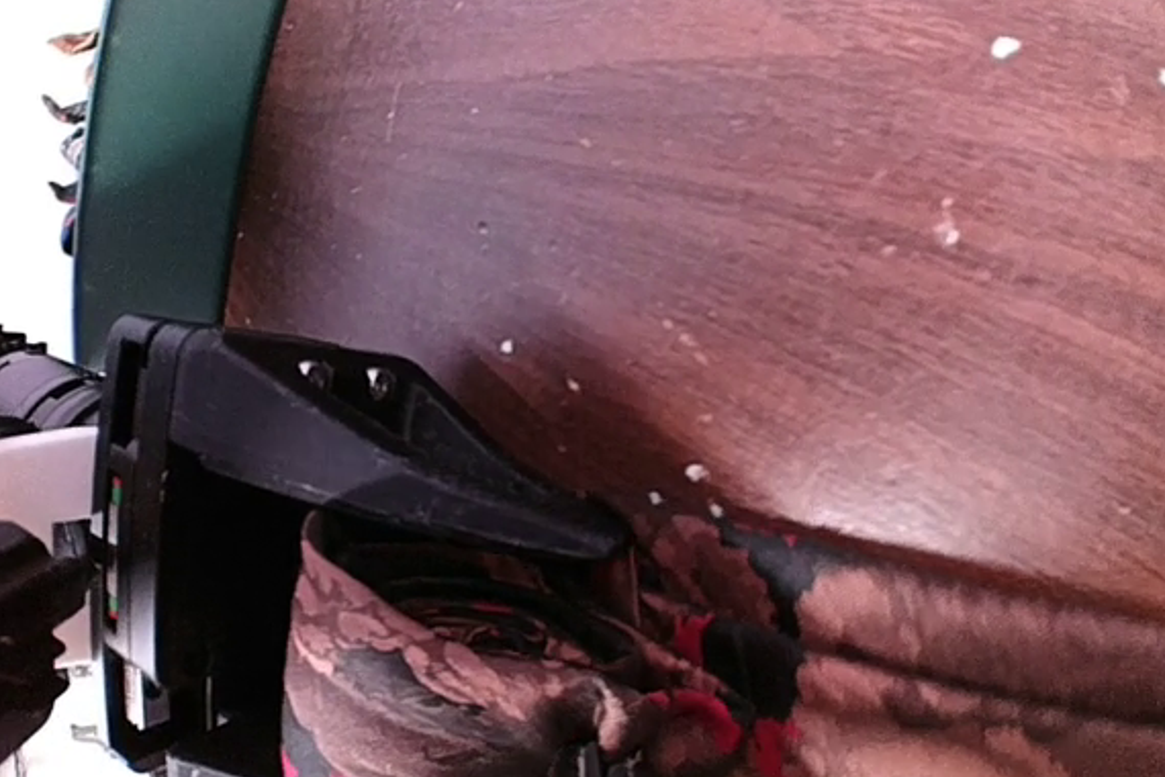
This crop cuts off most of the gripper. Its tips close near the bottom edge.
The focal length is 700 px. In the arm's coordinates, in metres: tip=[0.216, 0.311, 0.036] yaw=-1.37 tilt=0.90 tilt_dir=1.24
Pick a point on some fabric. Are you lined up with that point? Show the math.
Fabric: pixel (855, 722)
Going straight down, the gripper lands at: (714, 720)
Gap right in the image ≈ 0.028 m
Gap up in the image ≈ 0.010 m
Image right, in the arm's axes = (cos(yaw), sin(yaw)) = (cos(-1.37), sin(-1.37)) = (0.199, -0.980)
Image up, in the arm's axes = (-sin(yaw), cos(yaw)) = (0.980, 0.199)
Move = gap right * image right + gap up * image up = 0.028 * (0.199, -0.980) + 0.010 * (0.980, 0.199) = (0.015, -0.025) m
Goal = tip + move = (0.216, 0.311) + (0.015, -0.025) = (0.231, 0.286) m
Length of the move = sqrt(0.015^2 + (-0.025)^2) = 0.029 m
Lined up (within 0.02 m)? 0.029 >= 0.02, so no
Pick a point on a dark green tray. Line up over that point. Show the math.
Dark green tray: pixel (197, 3)
Going straight down, the gripper lands at: (714, 720)
Gap right in the image ≈ -0.222 m
Gap up in the image ≈ 0.234 m
Image right, in the arm's axes = (cos(yaw), sin(yaw)) = (cos(-1.37), sin(-1.37)) = (0.199, -0.980)
Image up, in the arm's axes = (-sin(yaw), cos(yaw)) = (0.980, 0.199)
Move = gap right * image right + gap up * image up = -0.222 * (0.199, -0.980) + 0.234 * (0.980, 0.199) = (0.185, 0.264) m
Goal = tip + move = (0.216, 0.311) + (0.185, 0.264) = (0.401, 0.575) m
Length of the move = sqrt(0.185^2 + 0.264^2) = 0.322 m
Lined up before the move (within 0.02 m)? 0.322 >= 0.02, so no
